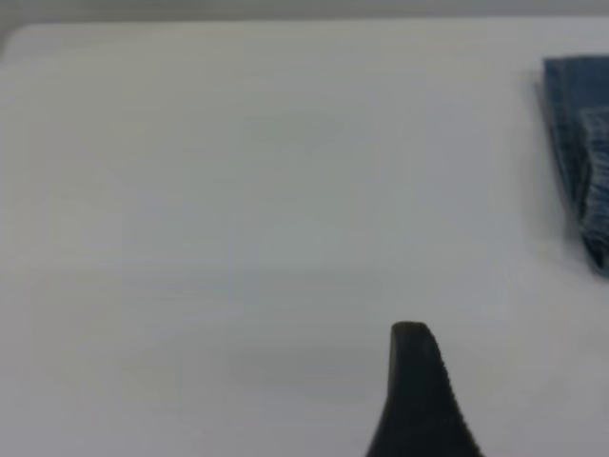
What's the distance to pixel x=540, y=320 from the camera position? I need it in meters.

0.474 m

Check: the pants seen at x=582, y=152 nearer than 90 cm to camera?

yep

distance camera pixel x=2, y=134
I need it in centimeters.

59.5 cm

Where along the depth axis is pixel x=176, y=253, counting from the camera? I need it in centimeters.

51.3 cm

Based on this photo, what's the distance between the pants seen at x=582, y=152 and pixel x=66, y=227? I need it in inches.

18.8 in

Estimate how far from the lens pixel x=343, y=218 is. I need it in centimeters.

53.5 cm

